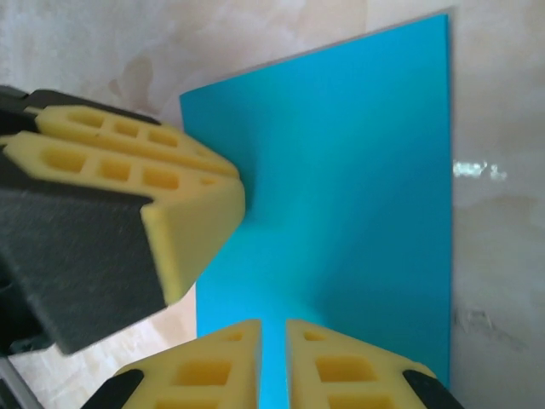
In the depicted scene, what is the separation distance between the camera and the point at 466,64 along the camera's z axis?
0.244ft

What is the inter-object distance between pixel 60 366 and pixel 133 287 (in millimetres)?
256

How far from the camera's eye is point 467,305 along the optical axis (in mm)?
80

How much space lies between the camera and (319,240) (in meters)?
0.103

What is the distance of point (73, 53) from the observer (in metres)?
0.187

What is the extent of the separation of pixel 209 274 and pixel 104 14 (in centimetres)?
13.8

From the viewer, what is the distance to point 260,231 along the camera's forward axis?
117 millimetres

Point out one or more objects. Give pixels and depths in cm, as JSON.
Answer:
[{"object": "paper", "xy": [358, 170], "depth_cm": 9.2}]

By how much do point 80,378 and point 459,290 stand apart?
0.272 metres

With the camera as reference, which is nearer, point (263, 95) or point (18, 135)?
point (18, 135)

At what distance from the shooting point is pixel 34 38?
8.65 inches

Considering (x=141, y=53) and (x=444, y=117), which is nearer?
(x=444, y=117)

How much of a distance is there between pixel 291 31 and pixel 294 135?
3.1cm

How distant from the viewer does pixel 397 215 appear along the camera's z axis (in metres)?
0.087

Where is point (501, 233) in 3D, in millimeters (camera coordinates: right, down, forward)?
(51, 6, 74)

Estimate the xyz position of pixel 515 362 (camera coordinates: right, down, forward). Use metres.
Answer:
(0.055, 0.035, 0.075)

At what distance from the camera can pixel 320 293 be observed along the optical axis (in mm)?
105

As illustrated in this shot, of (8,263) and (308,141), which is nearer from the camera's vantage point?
(8,263)
